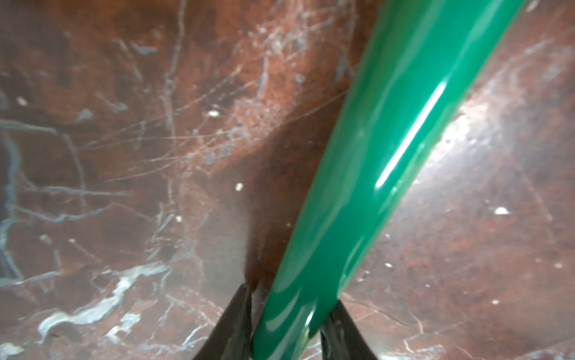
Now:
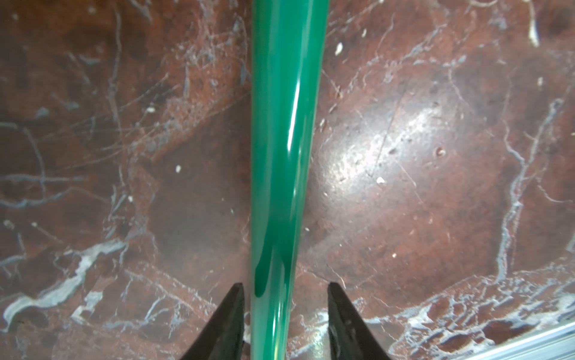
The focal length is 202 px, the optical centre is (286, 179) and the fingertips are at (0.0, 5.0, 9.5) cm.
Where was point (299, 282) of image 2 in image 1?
[364, 323]
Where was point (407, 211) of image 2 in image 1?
[528, 252]
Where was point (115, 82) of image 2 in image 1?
[172, 78]
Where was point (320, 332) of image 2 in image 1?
out of view
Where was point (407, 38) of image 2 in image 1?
out of view
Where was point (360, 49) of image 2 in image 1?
[520, 29]
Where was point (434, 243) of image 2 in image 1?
[556, 292]
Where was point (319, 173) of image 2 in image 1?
[420, 199]
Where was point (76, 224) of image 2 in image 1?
[116, 243]
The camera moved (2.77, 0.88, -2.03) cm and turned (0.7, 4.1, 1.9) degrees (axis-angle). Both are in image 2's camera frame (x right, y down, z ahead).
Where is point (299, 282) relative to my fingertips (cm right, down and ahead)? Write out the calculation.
Same point in image 1: (364, 323)
Lens distortion: small
Without the rotation = (364, 323) rotated by (-0.7, -4.1, -1.9) degrees = (353, 321)
Shift in x = 353 - 299 = 54 px
Pixels from centre = 353 - 286 = 67 px
Depth = (focal length * move right - pixels from centre * move ahead) / shift = (202 * 2.77 - 67 * (-2.03)) / 54 = (559.54 - (-136.01)) / 54 = 695.55 / 54 = 12.9 cm
Right of the camera: about 0.8 cm
Down from the camera: about 6.2 cm
From the fingertips = (right, down, depth) - fingertips = (0.8, 6.2, 12.9) - (0.0, 5.0, 9.5) = (0.8, 1.2, 3.4) cm
Between the fingers? no
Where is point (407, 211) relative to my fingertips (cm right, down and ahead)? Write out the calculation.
Same point in image 1: (528, 252)
Lens distortion: small
Without the rotation = (528, 252) rotated by (-0.7, -4.1, -1.9) degrees = (498, 242)
Shift in x = 498 - 407 = 91 px
Pixels from centre = 498 - 286 = 212 px
Depth = (focal length * move right - pixels from centre * move ahead) / shift = (202 * 2.77 - 212 * (-2.03)) / 91 = (559.54 - (-430.36)) / 91 = 989.9 / 91 = 10.9 cm
Right of the camera = (x - centre x) * depth / focal length = (407 - 286) * 10.9 / 202 = 6.5 cm
Down from the camera = (y - centre y) * depth / focal length = (211 - 179) * 10.9 / 202 = 1.7 cm
From the fingertips = (right, down, depth) - fingertips = (6.5, 1.7, 10.9) - (0.0, 5.0, 9.5) = (6.5, -3.3, 1.4) cm
Between the fingers? no
